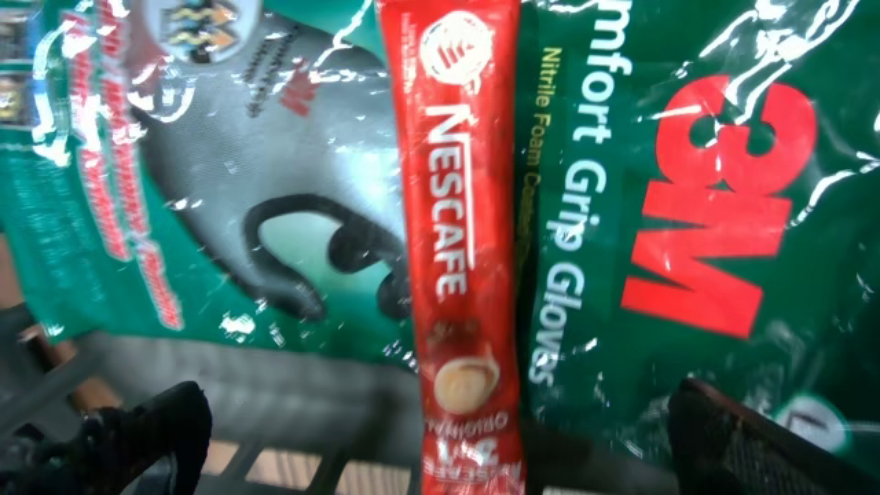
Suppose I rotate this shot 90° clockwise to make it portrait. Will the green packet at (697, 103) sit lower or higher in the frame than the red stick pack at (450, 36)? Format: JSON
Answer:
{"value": "lower"}
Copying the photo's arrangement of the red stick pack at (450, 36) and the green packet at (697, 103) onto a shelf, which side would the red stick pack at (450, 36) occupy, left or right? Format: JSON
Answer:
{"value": "left"}
